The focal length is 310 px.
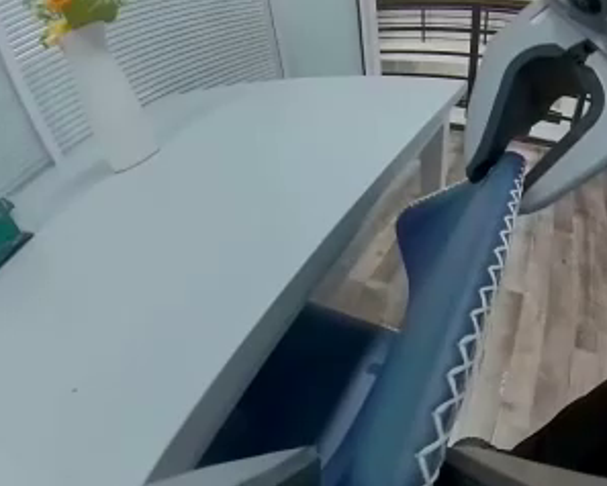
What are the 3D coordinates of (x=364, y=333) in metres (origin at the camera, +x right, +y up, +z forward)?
(0.101, -0.154, 0.496)

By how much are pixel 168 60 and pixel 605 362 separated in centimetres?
187.4

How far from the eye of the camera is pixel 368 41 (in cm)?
210.3

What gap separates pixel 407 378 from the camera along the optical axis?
0.278ft

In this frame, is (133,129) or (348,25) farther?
(348,25)

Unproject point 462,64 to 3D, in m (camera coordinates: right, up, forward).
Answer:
(1.117, 1.412, 2.016)

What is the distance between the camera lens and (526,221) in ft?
4.073

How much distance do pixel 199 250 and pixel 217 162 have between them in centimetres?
19.1

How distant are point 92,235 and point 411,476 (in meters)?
0.422

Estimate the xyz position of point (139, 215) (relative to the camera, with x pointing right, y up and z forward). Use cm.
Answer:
(-19.3, 3.6, 36.2)

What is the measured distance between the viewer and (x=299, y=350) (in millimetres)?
507

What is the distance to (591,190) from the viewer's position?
4.301 ft

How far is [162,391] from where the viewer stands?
0.172 metres

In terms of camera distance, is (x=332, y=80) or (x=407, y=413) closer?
(x=407, y=413)

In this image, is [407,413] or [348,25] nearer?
[407,413]

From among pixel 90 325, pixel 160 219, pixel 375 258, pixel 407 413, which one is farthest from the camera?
pixel 375 258

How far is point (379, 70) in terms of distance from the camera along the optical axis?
2.272 metres

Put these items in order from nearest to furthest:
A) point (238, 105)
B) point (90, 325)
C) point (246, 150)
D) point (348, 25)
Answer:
point (90, 325)
point (246, 150)
point (238, 105)
point (348, 25)

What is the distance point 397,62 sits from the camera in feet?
7.590

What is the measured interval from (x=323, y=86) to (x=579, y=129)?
60.5 centimetres

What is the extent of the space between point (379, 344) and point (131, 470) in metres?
0.409

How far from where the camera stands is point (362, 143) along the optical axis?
37.1cm

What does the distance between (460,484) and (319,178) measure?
0.969 feet
